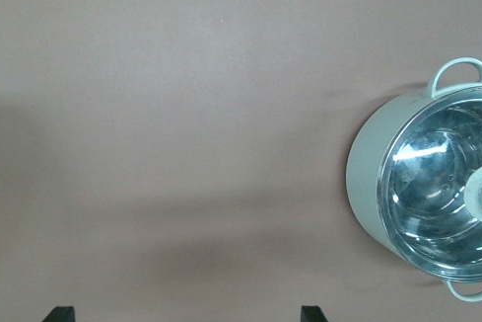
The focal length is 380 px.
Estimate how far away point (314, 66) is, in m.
0.56
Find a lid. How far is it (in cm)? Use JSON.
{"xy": [451, 186], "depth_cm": 56.2}
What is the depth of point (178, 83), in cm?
56.5
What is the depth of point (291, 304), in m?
0.62
